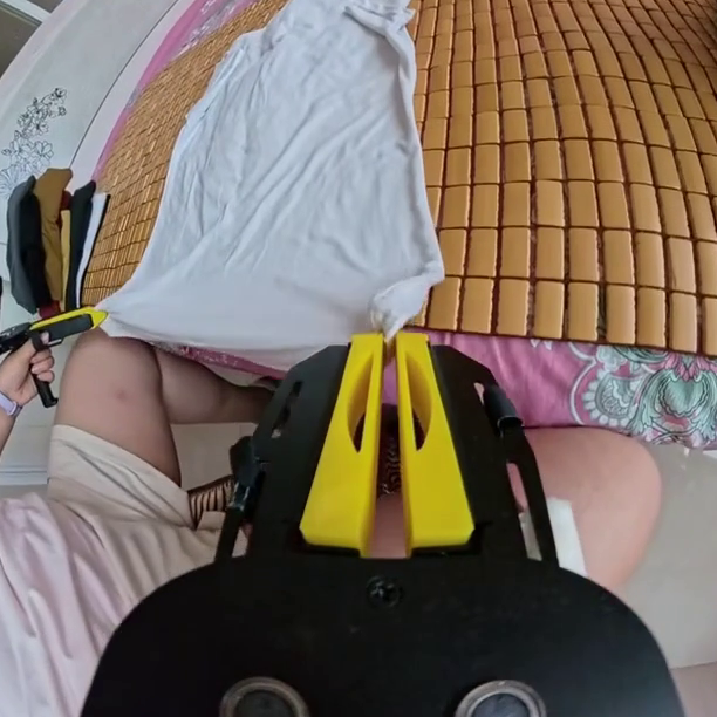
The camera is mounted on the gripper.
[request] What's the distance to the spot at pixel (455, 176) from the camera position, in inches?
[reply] About 10.0 inches.
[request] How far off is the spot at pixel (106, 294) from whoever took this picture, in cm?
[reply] The depth is 60.9 centimetres.
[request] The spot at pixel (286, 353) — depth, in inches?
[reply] 12.3 inches.
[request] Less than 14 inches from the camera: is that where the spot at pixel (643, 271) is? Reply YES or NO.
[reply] YES
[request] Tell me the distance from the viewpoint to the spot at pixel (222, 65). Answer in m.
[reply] Close to 0.483 metres.
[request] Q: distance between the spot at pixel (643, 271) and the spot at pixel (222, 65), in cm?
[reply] Around 80.0 centimetres.
